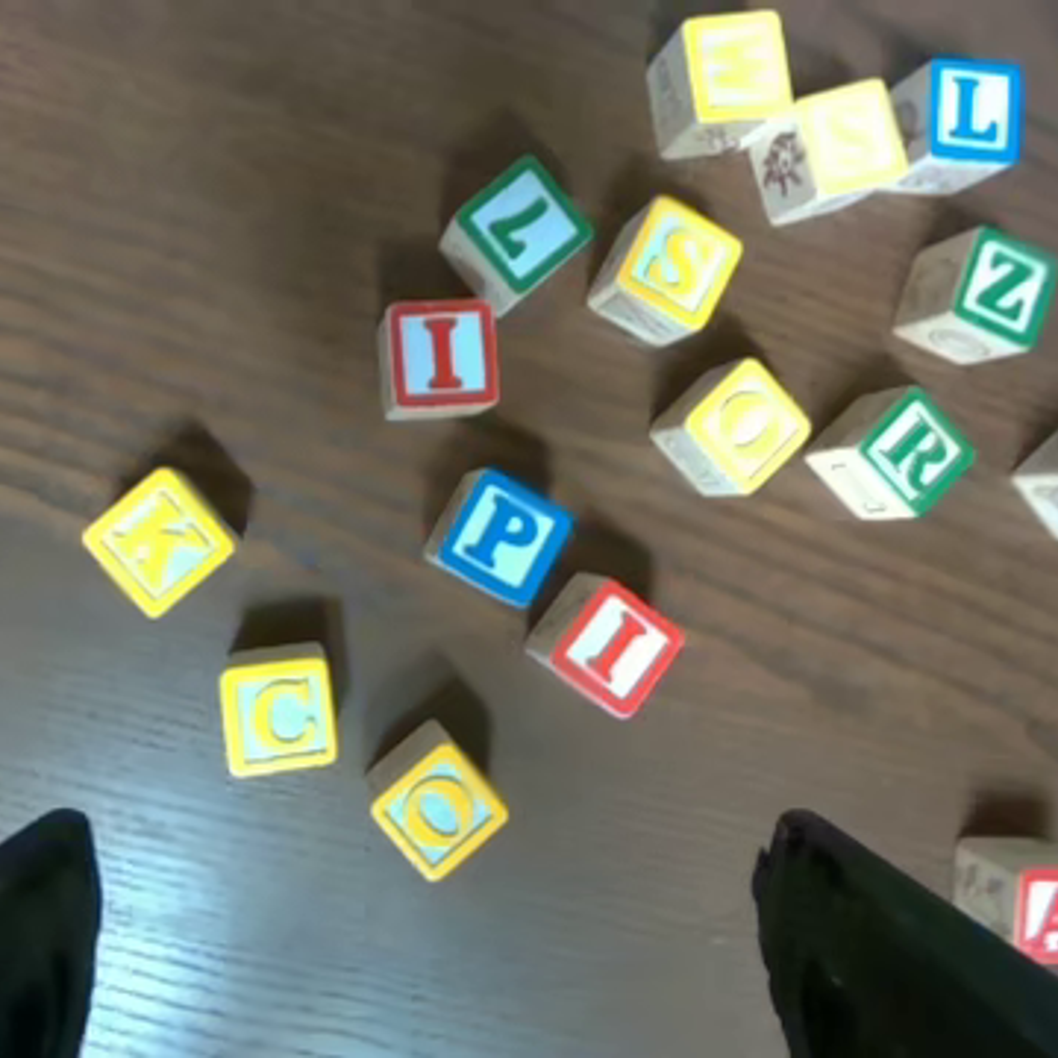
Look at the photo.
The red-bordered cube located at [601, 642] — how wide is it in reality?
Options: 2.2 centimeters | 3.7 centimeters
3.7 centimeters
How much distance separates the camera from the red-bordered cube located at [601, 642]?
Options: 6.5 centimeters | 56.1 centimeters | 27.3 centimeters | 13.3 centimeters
27.3 centimeters
